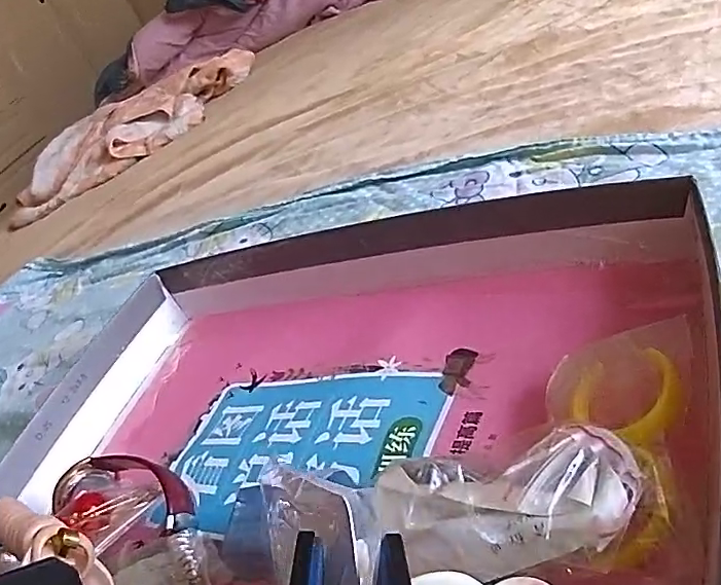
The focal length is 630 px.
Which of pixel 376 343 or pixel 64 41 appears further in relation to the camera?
pixel 64 41

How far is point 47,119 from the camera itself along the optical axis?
233.4 centimetres

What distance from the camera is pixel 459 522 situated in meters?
0.142

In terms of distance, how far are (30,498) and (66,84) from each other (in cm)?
260.6

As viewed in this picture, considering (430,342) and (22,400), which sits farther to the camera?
(22,400)

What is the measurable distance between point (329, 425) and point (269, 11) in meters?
1.352

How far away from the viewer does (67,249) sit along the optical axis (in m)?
0.712

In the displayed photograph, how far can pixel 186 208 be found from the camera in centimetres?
58.4

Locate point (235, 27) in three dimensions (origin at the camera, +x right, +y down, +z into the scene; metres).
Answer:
(-0.286, -0.635, 1.381)

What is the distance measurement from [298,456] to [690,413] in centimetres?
14.2

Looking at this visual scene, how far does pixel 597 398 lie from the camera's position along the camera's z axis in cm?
18.0

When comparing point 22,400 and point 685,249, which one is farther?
point 22,400

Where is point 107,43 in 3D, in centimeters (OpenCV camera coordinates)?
(-113.1, -118.2, 258.4)

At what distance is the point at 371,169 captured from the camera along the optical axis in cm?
44.8

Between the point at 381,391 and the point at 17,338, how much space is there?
0.424 metres

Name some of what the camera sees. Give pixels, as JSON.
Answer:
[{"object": "clear plastic bag", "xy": [515, 495]}]

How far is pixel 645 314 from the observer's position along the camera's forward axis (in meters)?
0.222

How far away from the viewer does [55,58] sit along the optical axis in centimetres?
235.4
